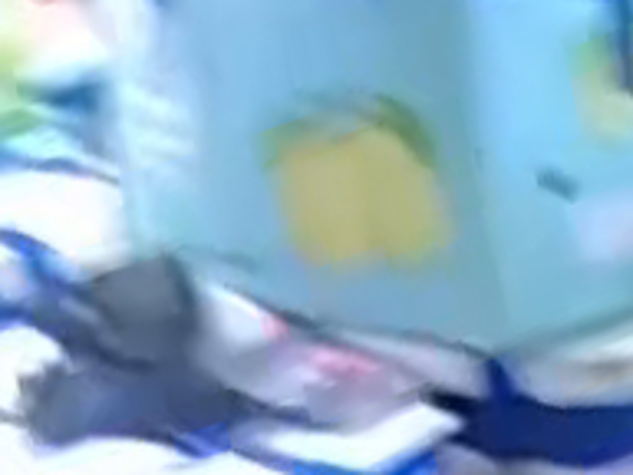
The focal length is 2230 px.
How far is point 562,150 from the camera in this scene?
5.083 ft

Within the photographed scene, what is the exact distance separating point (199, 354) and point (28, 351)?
0.407 feet

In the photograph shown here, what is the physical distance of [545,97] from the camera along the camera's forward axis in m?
1.544

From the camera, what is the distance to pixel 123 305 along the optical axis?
161.1 cm

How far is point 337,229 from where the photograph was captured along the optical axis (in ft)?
5.363

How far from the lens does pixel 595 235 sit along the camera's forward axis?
1544 millimetres

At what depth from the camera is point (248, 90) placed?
1654 mm

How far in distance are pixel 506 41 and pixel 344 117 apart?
0.138 meters

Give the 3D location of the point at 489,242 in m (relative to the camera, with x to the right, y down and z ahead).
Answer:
(0.120, 0.003, 1.548)

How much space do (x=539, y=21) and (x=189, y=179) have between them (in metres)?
0.331

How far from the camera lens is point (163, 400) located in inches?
62.23

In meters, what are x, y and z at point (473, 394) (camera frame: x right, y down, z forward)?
(0.110, 0.110, 1.563)

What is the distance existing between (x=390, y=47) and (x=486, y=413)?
265 millimetres

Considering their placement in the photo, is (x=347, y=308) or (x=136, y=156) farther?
(x=136, y=156)

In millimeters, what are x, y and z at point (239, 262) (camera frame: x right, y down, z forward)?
(-58, 19, 1687)

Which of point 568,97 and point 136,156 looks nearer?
point 568,97

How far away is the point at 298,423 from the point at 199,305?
0.152 metres

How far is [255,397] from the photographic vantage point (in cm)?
157.9

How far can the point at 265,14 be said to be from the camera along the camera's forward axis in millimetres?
1627

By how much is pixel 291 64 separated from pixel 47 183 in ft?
1.910
